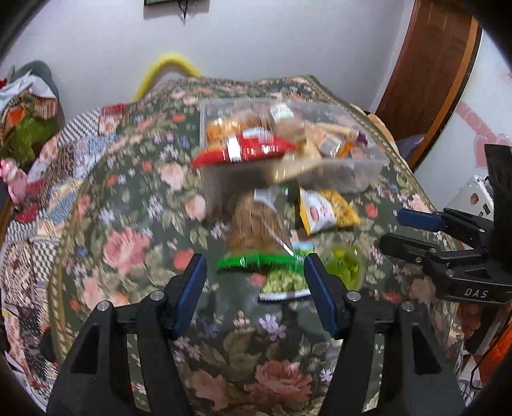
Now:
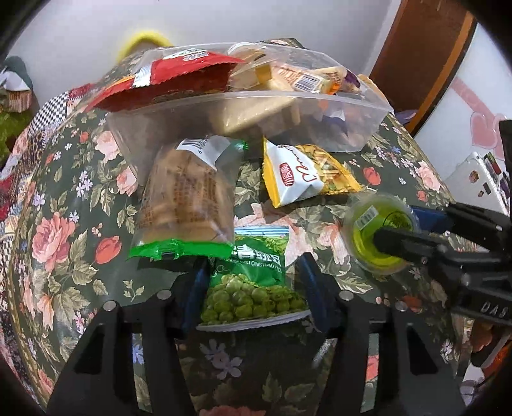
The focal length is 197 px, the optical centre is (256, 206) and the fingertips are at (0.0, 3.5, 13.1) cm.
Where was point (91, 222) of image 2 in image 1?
[165, 238]
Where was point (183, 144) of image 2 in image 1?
[256, 195]
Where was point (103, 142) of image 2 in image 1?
[168, 174]
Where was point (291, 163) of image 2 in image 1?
[317, 205]
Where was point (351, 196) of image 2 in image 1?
[354, 227]
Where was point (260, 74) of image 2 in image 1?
[300, 143]
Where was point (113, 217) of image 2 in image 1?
[185, 235]
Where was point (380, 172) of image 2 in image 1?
[378, 207]
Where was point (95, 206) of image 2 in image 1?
[168, 226]
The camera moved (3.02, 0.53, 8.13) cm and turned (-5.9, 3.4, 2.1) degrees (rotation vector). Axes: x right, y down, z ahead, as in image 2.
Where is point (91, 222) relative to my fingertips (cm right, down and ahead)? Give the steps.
Same point in image 1: (165, 238)
Lens distortion: too large to triangulate
Estimated depth: about 13.2 cm
Right of the camera: about -15.2 cm
Down from the camera: about 1.5 cm
From the fingertips = (right, down, depth) - fingertips = (-15.2, 1.5, 13.2) - (0.0, 3.5, 13.1) = (-15.2, -2.0, 0.1) cm
Is that point where the fingertips would close? no
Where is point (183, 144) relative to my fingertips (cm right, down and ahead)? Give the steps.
Same point in image 1: (256, 195)
Lens distortion: too large to triangulate
Estimated depth: about 11.1 cm
Right of the camera: about -4.5 cm
Down from the camera: about -3.8 cm
From the fingertips = (right, down, depth) - fingertips = (-4.5, -3.8, 11.1) - (0.0, 3.5, 13.1) = (-4.5, -7.3, -2.0) cm
Is that point where the fingertips would close? no
